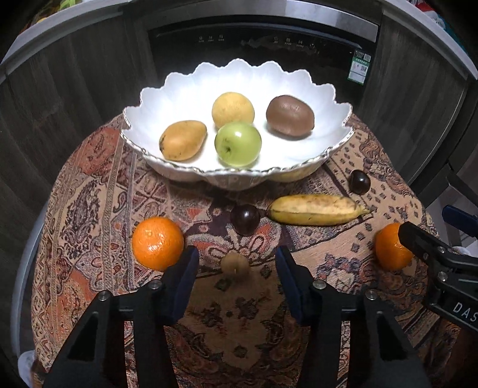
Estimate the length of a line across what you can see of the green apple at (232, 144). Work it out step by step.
Real size ~ 4.7 cm
Edges: (214, 144), (261, 144)
Size in pixels = 261 - 214 = 47 px
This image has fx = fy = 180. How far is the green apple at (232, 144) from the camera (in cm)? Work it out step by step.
Depth = focal length * real size / size in pixels = 180 * 4.7 / 47 = 18.0 cm
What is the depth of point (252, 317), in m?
0.12
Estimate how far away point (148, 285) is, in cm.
7.3
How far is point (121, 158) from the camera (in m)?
0.23
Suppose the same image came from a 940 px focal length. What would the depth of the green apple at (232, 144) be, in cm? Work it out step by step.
Depth = focal length * real size / size in pixels = 940 * 4.7 / 47 = 94.0 cm
